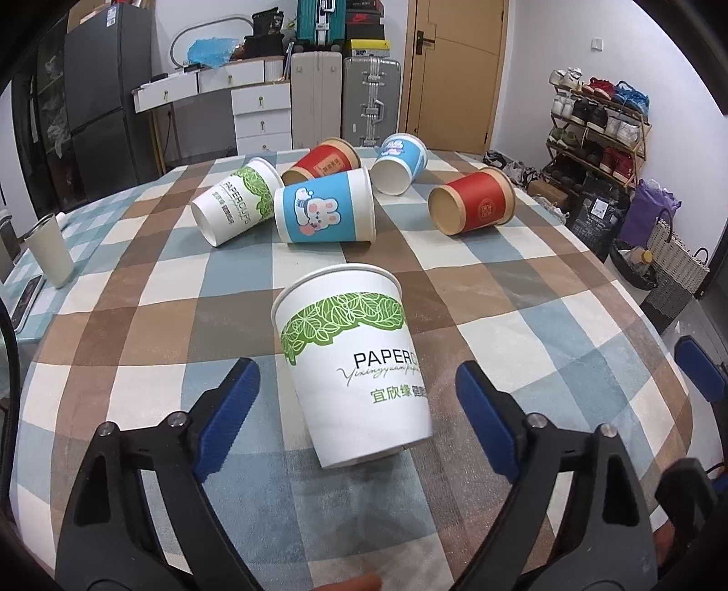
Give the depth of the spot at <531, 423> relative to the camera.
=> 6.7 centimetres
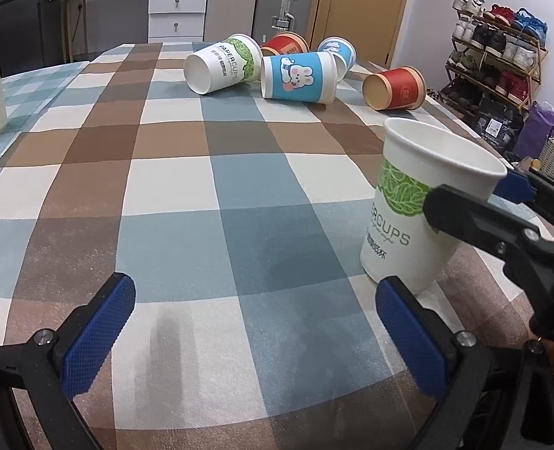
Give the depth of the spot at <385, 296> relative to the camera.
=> 11.0 centimetres
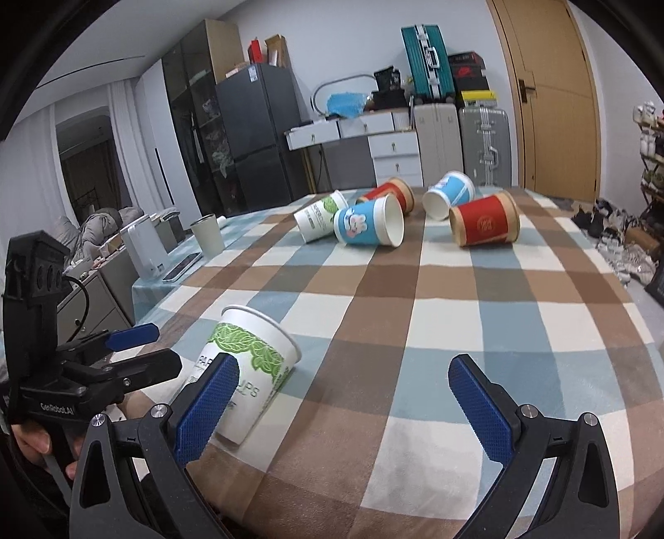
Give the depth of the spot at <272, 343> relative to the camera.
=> 16.5 centimetres
